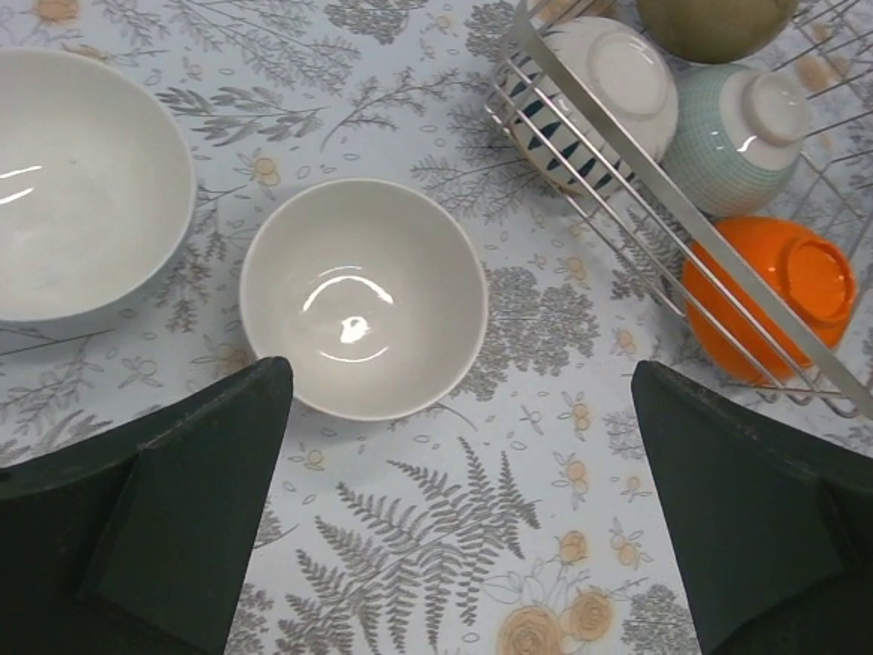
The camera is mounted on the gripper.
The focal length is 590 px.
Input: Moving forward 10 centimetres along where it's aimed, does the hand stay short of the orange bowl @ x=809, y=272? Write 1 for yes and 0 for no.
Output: 1
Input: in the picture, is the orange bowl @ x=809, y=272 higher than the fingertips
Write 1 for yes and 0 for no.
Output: 1
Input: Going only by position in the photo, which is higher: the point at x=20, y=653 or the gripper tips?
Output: the gripper tips
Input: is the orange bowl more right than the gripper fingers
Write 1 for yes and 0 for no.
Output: 1
